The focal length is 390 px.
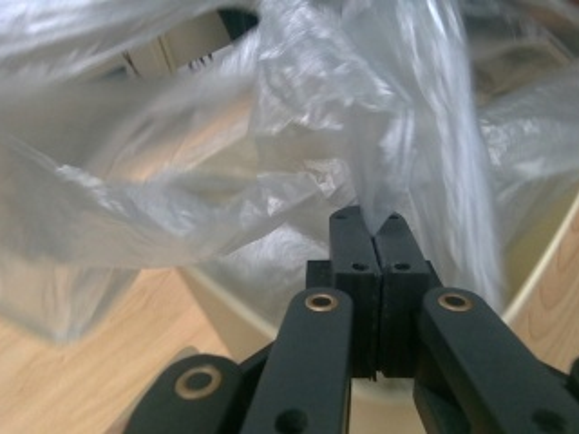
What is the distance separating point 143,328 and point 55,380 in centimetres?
6.5

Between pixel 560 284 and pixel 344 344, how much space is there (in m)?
0.28

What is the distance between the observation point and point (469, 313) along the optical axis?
0.213 ft

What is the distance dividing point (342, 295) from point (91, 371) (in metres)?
0.28

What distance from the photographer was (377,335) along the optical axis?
0.08m

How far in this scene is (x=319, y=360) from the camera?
58mm

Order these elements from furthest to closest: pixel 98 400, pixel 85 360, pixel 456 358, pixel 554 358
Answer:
pixel 85 360 → pixel 98 400 → pixel 554 358 → pixel 456 358

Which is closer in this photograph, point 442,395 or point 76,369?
point 442,395

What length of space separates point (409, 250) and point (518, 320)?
8.77 inches

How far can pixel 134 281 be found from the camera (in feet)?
1.15

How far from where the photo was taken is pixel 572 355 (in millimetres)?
230

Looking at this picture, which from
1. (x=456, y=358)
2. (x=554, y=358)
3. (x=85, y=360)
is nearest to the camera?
(x=456, y=358)

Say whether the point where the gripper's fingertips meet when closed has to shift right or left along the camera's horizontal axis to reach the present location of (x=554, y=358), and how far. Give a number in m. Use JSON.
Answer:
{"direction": "right", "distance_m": 0.146}

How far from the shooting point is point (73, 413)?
268mm

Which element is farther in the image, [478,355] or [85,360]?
[85,360]

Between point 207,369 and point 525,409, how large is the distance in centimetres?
4.3

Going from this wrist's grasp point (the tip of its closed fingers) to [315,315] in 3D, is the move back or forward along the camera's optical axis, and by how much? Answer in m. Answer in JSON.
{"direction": "back", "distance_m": 0.044}

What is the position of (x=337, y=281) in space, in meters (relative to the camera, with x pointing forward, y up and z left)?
(0.079, -0.013, -0.010)

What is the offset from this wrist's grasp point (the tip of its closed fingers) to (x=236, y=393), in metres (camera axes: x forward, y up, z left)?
(-0.056, -0.018, 0.027)

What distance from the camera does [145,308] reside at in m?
0.33

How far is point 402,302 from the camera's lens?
7.8 cm

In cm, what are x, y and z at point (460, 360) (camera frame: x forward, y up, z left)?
(5.4, -2.1, -2.5)

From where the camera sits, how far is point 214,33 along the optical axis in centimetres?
164.9

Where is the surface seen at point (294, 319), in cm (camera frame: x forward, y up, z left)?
(6.7, -1.8, -0.1)

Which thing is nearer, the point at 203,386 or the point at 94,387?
the point at 203,386

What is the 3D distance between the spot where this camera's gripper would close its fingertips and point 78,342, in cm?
28.1

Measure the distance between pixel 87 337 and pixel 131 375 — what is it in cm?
5.6
